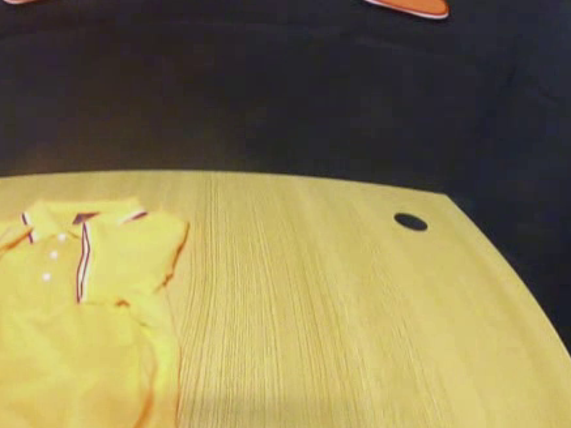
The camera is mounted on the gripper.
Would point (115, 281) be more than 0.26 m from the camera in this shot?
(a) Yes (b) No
a
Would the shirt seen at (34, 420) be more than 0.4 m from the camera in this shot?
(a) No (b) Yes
a
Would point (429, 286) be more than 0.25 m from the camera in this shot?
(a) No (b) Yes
b
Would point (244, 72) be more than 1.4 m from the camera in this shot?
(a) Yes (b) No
b
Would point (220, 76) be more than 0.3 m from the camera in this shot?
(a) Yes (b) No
a
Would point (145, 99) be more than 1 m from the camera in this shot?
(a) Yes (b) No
b
